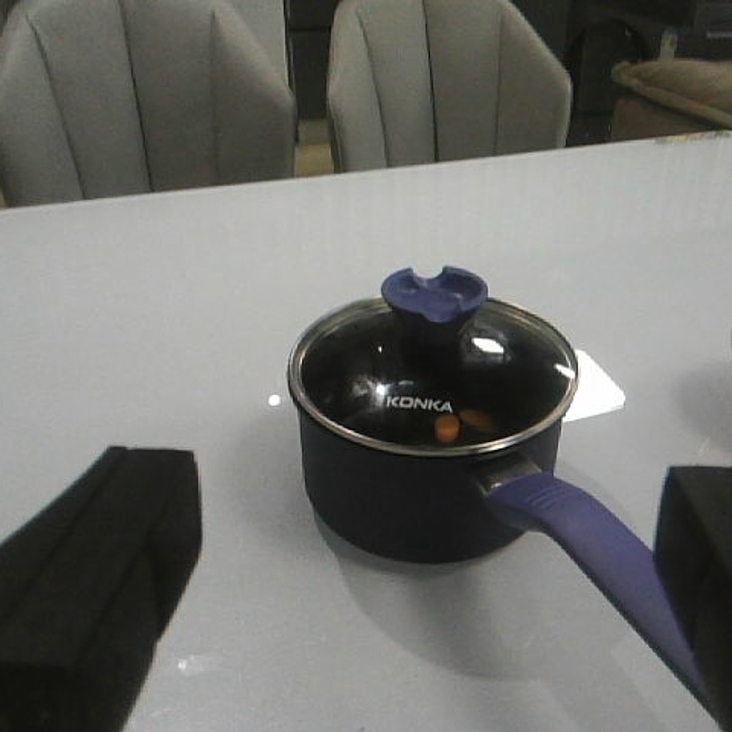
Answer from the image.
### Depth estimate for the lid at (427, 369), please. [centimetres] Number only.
41.3

